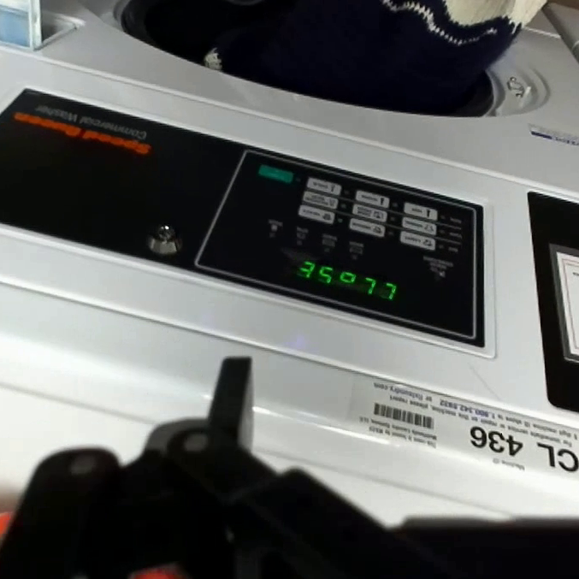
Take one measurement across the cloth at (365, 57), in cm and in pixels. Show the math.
Physical size: about 38.4 cm
Edges: (206, 57), (499, 57)
Size in pixels = 499 - 206 = 293 px
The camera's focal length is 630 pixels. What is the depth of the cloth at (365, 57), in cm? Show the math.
Depth = focal length * physical size / size in pixels = 630 * 38.4 / 293 = 82.6 cm
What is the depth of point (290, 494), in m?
0.09
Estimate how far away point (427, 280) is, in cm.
39.0
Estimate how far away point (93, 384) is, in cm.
32.0
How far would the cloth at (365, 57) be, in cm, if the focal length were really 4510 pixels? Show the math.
Depth = focal length * physical size / size in pixels = 4510 * 38.4 / 293 = 591.1 cm
